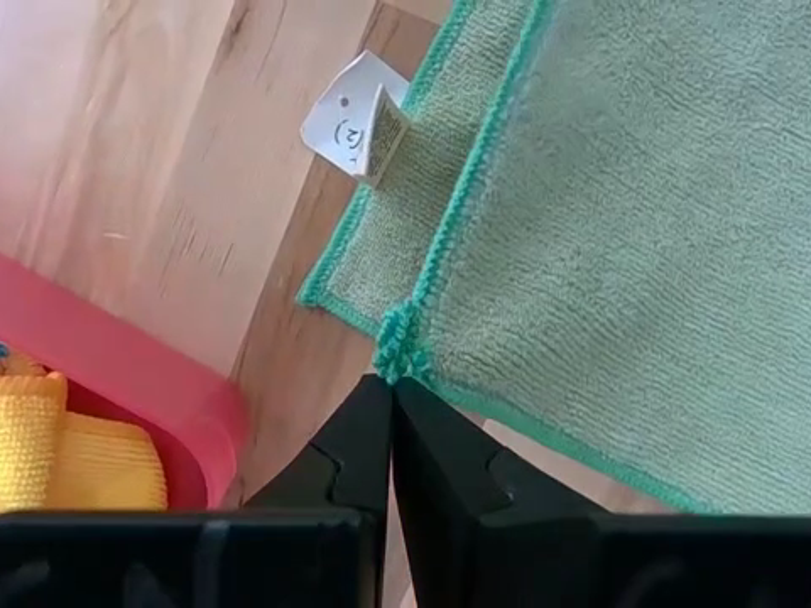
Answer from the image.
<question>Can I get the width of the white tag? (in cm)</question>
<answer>The white tag: about 3.0 centimeters.</answer>
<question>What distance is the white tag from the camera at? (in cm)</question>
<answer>Maybe 18.2 centimeters.</answer>
